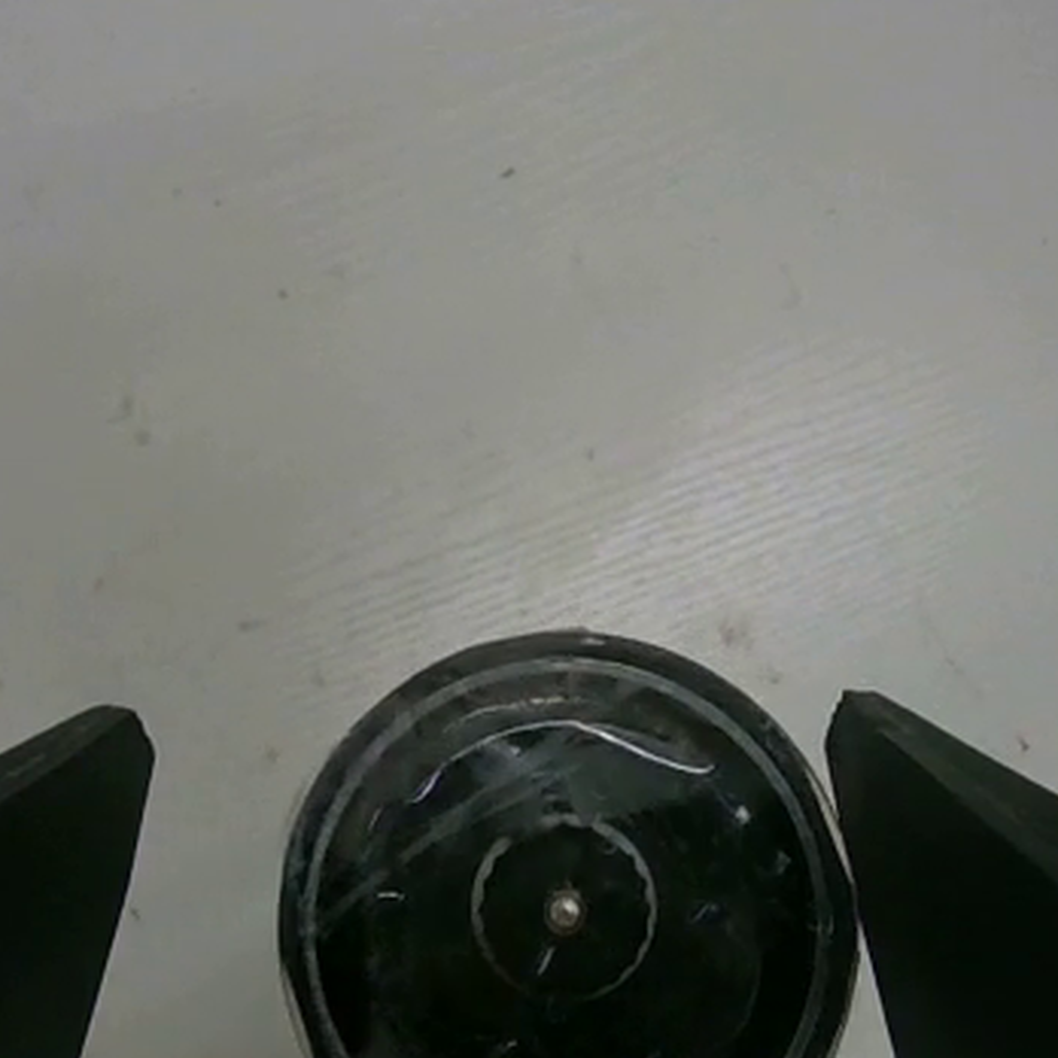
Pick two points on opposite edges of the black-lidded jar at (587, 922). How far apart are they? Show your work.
Actual size ≈ 6.0 cm
Edges: (296, 1006), (837, 851)
Size in the image = √((837 - 296)² + (1006 - 851)²) = 563 px
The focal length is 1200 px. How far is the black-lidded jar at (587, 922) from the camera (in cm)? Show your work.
Depth = focal length × actual size / size in the image = 1200 × 6.0 / 563 = 12.8 cm
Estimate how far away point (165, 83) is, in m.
0.291
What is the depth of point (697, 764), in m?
0.130
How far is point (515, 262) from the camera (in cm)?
28.3
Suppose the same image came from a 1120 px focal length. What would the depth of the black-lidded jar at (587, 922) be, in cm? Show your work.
Depth = focal length × actual size / size in the image = 1120 × 6.0 / 563 = 11.9 cm
